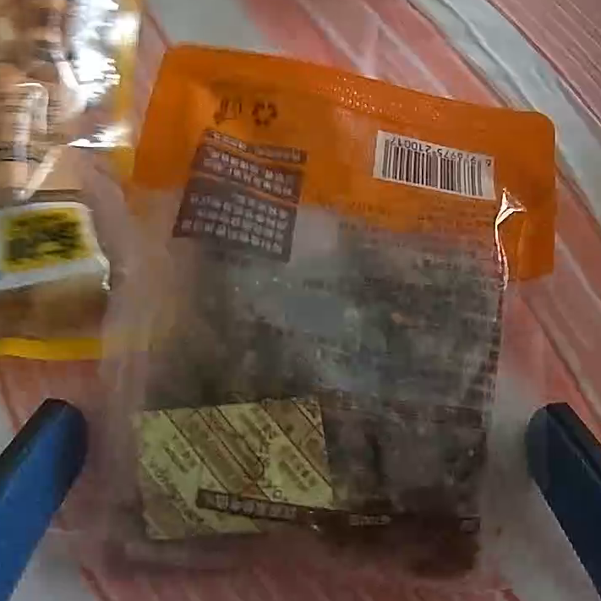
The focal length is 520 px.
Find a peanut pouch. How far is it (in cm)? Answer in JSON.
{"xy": [336, 233], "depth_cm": 11.8}
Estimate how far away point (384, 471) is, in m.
0.11
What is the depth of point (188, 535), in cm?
10.2
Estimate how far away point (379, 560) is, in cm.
10.6
